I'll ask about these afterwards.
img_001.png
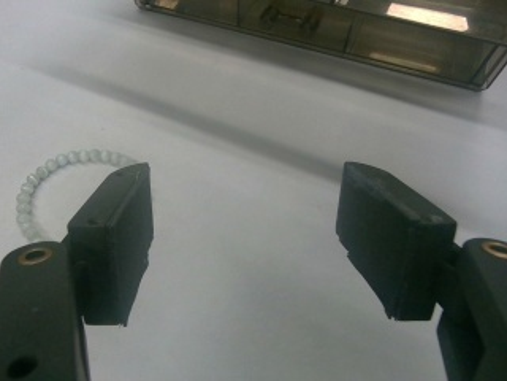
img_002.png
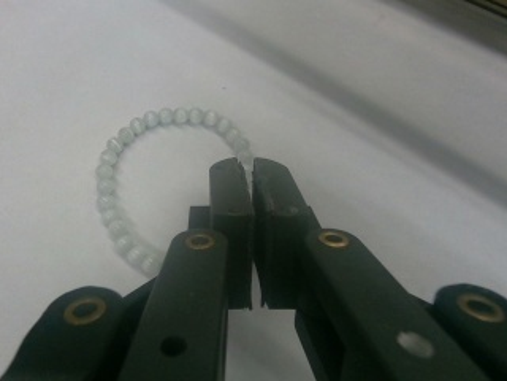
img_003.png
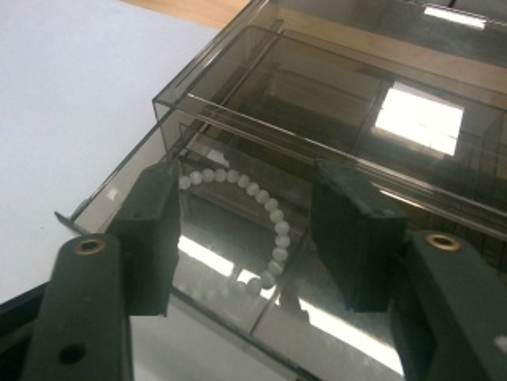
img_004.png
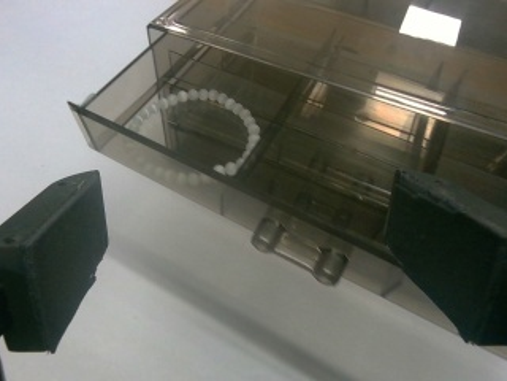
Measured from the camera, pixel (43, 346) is sixty-six millimetres away.
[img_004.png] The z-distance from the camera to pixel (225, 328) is one hundred ninety-two millimetres.
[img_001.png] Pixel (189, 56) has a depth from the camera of two hundred twenty-one millimetres.
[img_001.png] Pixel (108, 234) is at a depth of sixty-eight millimetres.
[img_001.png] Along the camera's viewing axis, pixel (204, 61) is two hundred nineteen millimetres out.
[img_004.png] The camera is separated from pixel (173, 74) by one hundred ninety-six millimetres.
